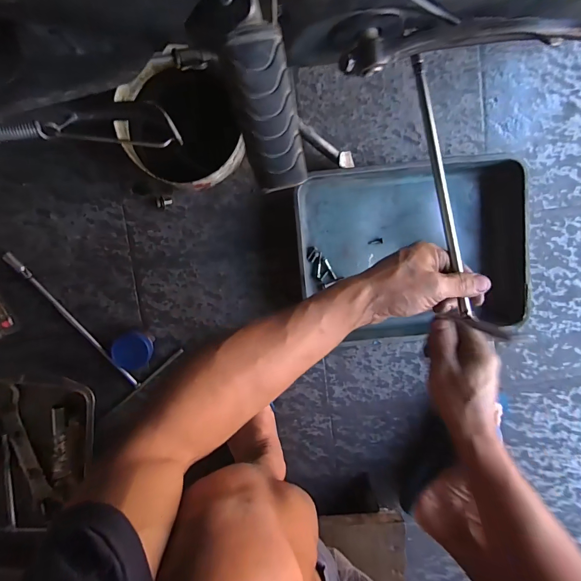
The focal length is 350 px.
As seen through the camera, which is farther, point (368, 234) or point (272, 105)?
point (368, 234)

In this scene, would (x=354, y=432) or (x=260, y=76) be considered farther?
(x=354, y=432)

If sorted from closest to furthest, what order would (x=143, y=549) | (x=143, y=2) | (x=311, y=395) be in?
(x=143, y=2), (x=143, y=549), (x=311, y=395)

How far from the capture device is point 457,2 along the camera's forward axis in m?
0.251

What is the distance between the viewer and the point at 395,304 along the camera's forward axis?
34.5cm

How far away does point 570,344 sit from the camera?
655 mm

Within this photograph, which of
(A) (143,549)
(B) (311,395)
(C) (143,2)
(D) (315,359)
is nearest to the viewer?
(C) (143,2)

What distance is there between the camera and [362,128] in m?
0.569

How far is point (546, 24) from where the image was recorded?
269 millimetres

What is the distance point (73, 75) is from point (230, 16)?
0.413ft

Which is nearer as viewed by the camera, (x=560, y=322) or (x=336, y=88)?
(x=336, y=88)

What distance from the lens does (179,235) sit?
0.566 metres

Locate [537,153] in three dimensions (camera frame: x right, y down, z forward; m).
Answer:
(0.400, -0.225, 0.598)

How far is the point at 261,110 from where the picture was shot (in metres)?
0.179

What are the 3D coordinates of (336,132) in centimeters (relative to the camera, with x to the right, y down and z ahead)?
(7.3, -25.4, 56.4)

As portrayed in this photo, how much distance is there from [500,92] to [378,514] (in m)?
0.693

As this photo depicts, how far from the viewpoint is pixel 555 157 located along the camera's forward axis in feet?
1.972

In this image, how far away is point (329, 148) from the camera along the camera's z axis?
528mm

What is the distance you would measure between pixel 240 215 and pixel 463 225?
37.4 cm

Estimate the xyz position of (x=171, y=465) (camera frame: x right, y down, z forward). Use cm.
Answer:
(-9.4, 13.6, 27.7)

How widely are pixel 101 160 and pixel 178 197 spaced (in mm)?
128

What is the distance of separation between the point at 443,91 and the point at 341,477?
0.667 m

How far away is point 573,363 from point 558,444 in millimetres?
149
